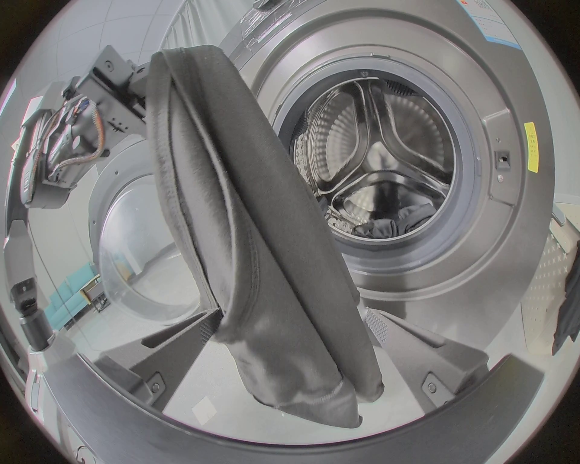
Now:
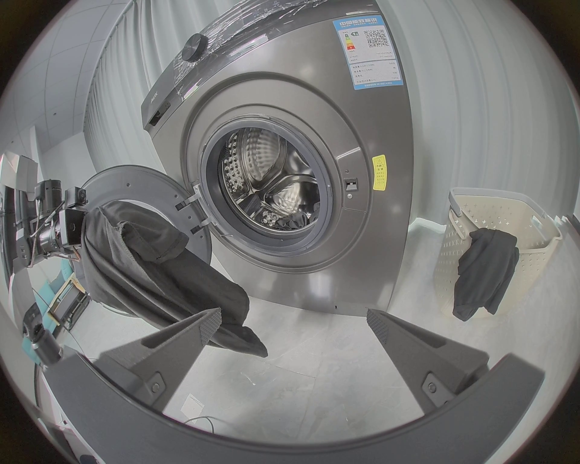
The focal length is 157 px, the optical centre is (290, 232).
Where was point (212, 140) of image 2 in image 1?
[293, 94]
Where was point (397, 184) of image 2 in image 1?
moved
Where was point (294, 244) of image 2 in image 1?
[396, 256]
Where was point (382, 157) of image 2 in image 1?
moved
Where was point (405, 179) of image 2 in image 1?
moved
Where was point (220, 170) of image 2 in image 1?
[292, 150]
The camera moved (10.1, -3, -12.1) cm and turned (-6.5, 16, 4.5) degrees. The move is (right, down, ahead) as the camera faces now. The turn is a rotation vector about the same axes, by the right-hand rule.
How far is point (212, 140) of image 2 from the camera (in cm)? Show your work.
Match in image 1: (293, 94)
Lens distortion: too large to triangulate
Depth by eye ≈ 27.4 cm
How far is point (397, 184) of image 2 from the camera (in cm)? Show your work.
Match in image 1: it moved, so can't triangulate
Depth by eye ≈ 20.7 cm
